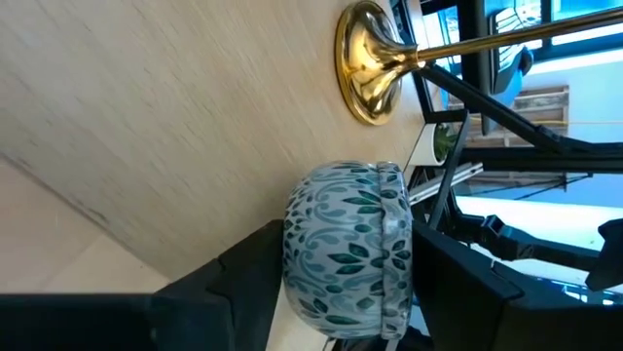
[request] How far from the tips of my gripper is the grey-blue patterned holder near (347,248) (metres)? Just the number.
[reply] 0.025
